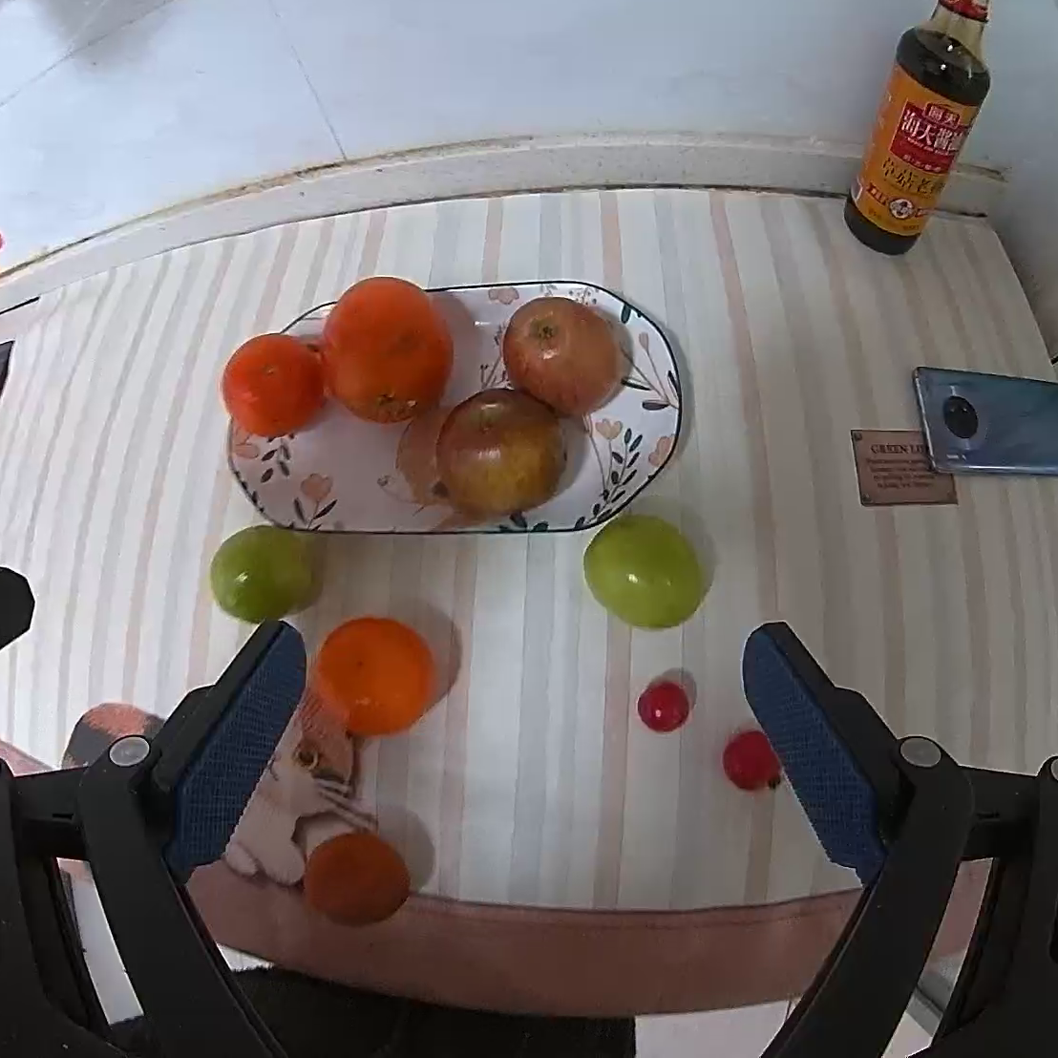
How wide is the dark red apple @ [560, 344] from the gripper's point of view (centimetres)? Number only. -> 6.4
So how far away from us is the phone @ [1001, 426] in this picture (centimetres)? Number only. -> 30.1
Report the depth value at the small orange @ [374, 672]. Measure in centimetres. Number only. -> 26.6
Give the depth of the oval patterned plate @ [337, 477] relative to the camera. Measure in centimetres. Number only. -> 34.7
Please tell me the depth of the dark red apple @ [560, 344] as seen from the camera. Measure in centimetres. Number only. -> 29.2
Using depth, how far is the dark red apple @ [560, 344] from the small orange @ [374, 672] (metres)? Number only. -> 0.185
